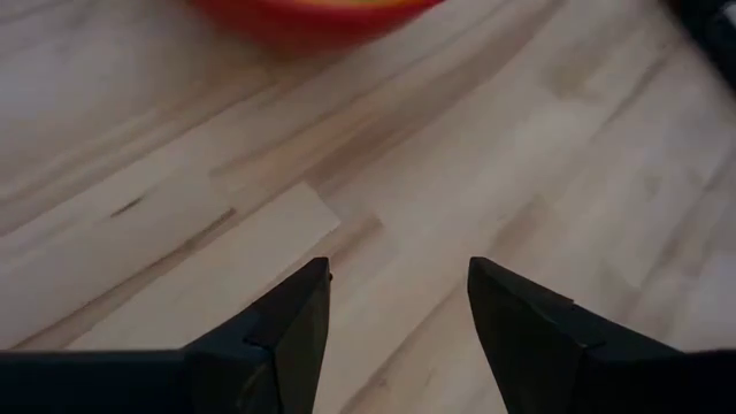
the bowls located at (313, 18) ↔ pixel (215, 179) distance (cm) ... 12.1
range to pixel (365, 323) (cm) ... 25.9
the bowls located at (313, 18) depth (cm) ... 19.8
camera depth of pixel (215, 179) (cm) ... 24.8
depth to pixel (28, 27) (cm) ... 23.1
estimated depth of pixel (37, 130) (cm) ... 22.0
